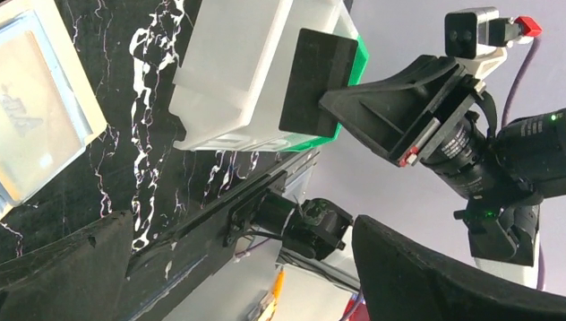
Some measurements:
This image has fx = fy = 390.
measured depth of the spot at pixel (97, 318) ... 4.2 inches
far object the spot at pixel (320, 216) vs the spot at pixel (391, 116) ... the spot at pixel (320, 216)
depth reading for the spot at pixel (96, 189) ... 11.3 inches
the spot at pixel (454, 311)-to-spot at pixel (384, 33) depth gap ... 27.2 inches
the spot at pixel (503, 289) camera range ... 3.1 inches
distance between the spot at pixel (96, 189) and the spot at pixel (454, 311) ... 10.9 inches
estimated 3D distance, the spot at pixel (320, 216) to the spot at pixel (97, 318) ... 19.6 inches
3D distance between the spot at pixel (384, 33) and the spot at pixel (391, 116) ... 19.0 inches
